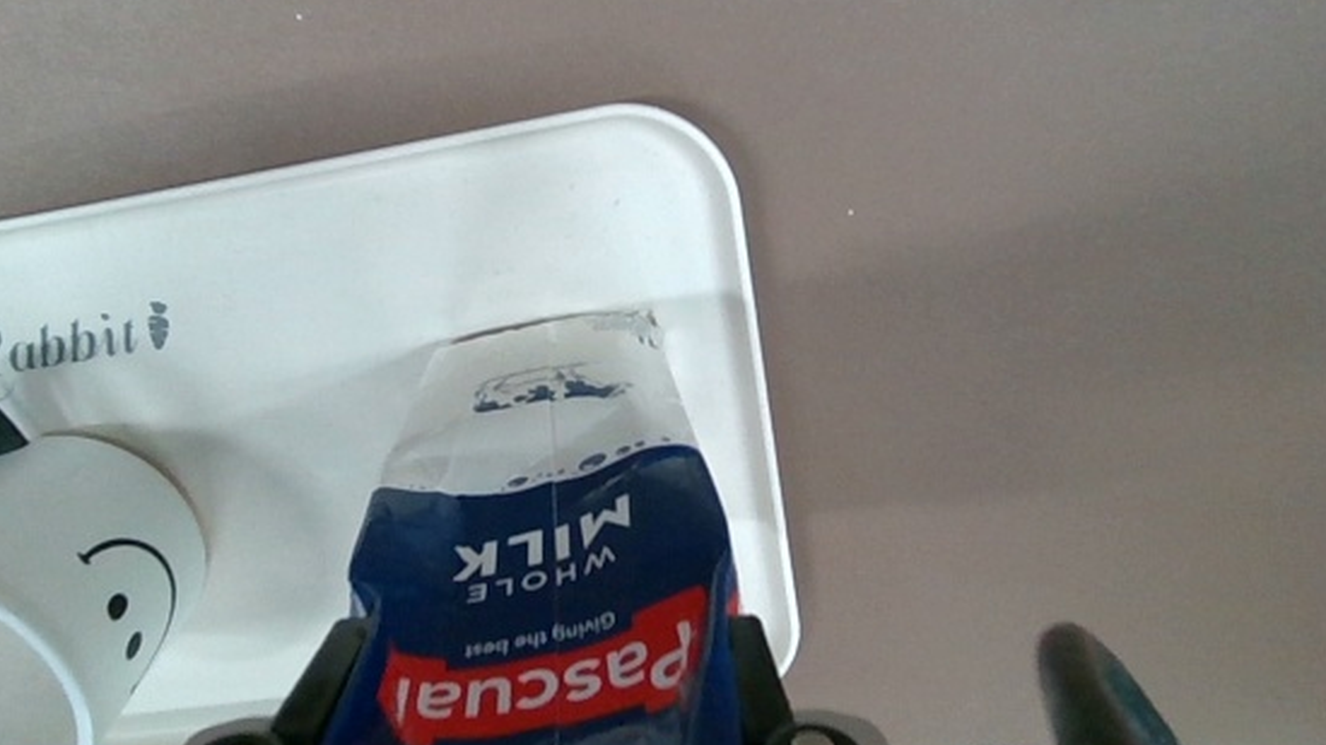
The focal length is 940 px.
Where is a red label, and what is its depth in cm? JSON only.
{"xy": [435, 700], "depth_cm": 12.9}
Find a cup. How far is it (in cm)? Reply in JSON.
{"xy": [85, 601], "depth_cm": 26.6}
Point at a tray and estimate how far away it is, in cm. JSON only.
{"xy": [247, 324], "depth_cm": 30.6}
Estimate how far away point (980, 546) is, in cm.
32.7
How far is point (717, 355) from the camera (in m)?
0.299
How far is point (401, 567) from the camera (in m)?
0.155
